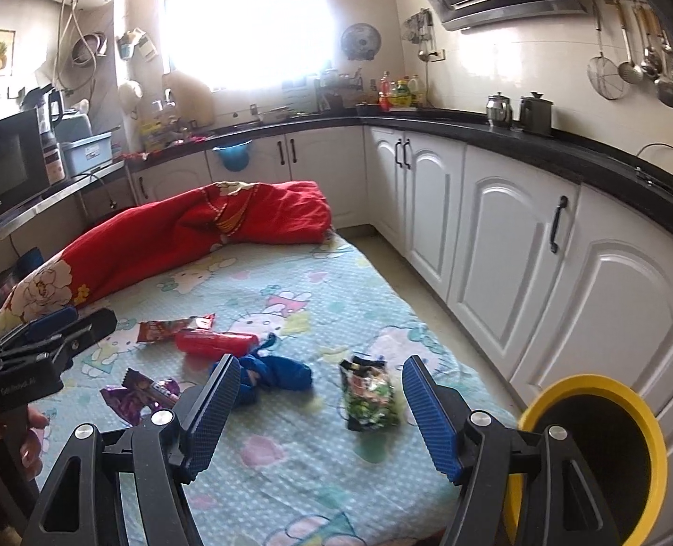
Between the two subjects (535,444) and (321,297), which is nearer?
(535,444)

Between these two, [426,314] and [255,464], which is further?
[426,314]

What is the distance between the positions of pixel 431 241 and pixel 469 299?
0.279 m

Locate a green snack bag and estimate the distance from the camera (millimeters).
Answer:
[370,393], 230 millimeters

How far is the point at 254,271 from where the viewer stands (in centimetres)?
43.4

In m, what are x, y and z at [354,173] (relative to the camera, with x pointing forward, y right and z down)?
(1.534, 0.105, -0.552)

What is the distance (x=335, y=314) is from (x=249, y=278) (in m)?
0.153

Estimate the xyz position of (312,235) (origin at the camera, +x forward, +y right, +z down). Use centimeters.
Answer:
(47.7, -3.9, -6.3)

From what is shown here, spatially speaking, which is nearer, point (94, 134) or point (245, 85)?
point (94, 134)

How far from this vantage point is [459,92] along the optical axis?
1.306 m

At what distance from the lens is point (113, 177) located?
3.654ft

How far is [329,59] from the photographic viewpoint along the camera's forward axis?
1.599 m

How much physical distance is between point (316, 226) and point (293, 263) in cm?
7.7

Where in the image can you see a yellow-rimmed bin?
(607, 449)

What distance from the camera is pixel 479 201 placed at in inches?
28.99

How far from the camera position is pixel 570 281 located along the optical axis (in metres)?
0.466

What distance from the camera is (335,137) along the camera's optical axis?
55.49 inches

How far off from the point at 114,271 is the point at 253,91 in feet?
5.639

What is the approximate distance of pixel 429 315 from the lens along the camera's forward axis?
1132 mm
